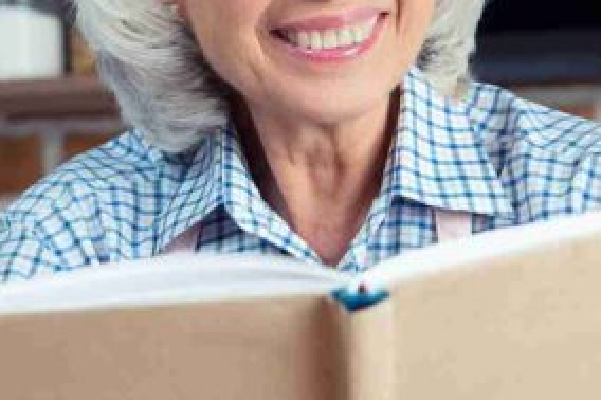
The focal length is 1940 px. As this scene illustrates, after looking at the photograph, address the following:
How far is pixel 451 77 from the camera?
62.0 inches

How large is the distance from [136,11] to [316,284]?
85 centimetres

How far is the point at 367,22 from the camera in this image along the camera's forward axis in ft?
4.61

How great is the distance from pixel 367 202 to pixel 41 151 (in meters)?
1.22

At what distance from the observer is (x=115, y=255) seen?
4.86 ft

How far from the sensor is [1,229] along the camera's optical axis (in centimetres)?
147

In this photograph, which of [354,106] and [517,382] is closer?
[517,382]

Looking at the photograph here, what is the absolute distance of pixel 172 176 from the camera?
5.16ft

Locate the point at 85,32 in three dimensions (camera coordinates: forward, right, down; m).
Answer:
(1.64, -0.18, -0.14)

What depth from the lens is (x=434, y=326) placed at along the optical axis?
78cm

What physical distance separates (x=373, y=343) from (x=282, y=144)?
29.3 inches

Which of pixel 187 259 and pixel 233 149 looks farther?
pixel 233 149

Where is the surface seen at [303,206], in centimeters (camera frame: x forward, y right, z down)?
(151, 0, 0)

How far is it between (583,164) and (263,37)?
25cm

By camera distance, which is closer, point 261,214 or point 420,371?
point 420,371

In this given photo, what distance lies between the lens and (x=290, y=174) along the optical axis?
1.51m

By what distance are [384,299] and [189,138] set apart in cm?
81

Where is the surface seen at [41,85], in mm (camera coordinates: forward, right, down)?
(2398, -320, -141)

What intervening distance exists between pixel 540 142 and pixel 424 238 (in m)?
0.12

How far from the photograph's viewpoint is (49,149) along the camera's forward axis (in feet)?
8.73

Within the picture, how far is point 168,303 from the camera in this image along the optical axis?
766 millimetres
